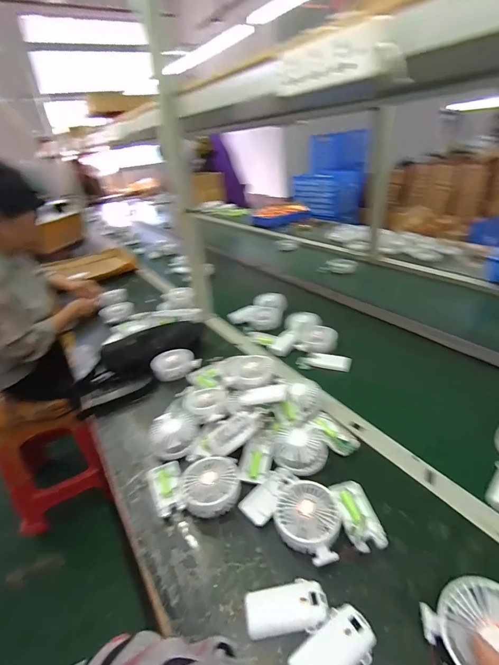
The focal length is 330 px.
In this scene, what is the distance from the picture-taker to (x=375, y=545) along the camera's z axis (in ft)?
1.457

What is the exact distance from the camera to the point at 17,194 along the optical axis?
1.105 meters

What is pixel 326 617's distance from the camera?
0.386m

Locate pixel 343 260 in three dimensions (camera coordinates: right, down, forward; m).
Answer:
(0.415, -0.315, 1.463)

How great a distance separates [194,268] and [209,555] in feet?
2.664

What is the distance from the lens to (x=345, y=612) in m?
0.385

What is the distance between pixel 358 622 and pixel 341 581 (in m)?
0.045

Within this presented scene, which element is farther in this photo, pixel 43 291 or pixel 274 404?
pixel 43 291

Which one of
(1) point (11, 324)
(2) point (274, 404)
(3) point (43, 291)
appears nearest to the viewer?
(2) point (274, 404)

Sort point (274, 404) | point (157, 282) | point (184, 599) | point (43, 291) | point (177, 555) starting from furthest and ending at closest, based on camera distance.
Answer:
point (157, 282)
point (43, 291)
point (274, 404)
point (177, 555)
point (184, 599)

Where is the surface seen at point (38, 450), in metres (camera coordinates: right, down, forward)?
(-0.918, 0.515, 1.450)

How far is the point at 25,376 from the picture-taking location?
1.137 metres

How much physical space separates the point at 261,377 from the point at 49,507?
1.267 metres

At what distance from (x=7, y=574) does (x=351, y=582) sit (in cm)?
152.3

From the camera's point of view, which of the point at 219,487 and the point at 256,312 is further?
the point at 256,312

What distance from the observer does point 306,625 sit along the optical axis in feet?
1.254

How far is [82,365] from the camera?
52.22 inches

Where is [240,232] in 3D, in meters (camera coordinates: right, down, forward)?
(-0.058, -0.623, 2.079)

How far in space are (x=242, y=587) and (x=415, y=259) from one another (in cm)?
135.8

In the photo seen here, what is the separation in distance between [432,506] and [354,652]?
228mm

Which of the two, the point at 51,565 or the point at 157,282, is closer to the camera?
the point at 51,565

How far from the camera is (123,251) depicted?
2.066 m

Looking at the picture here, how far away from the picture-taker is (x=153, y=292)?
1.826 meters
